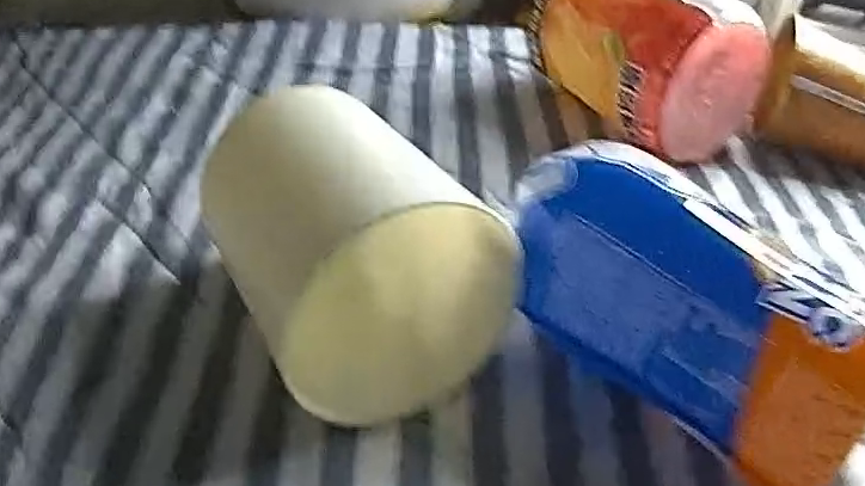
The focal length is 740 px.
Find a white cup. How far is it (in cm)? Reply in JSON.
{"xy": [378, 281], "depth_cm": 18.2}
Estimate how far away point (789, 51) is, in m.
0.328
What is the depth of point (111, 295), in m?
0.246
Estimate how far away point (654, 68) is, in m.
0.298
